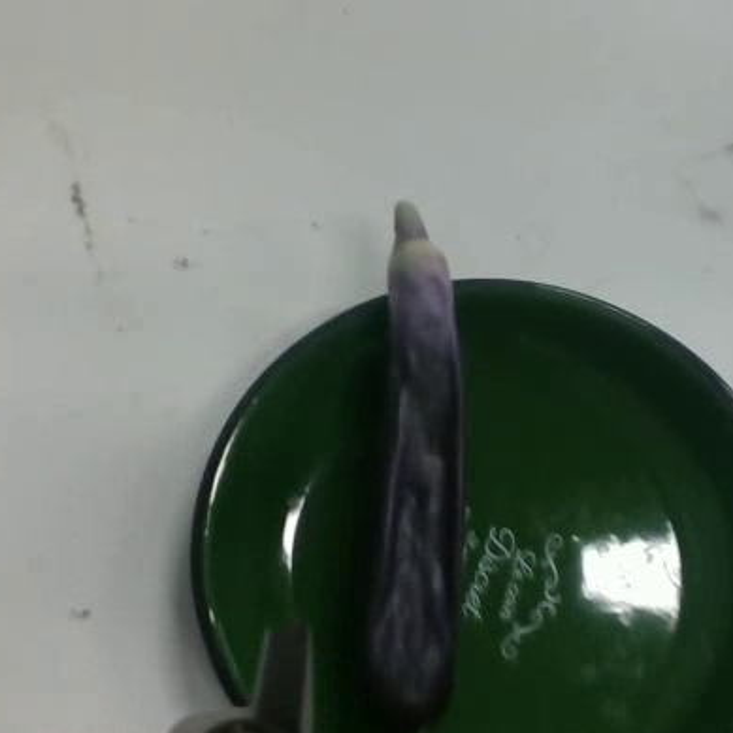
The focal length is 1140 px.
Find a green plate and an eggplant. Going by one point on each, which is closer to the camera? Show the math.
Green plate: at (673, 434), depth ≈ 45.4 cm
Eggplant: at (419, 490), depth ≈ 41.0 cm
Depths: 41.0 < 45.4
Closer: eggplant
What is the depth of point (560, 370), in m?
0.467
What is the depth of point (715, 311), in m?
0.487
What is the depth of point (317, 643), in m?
0.424
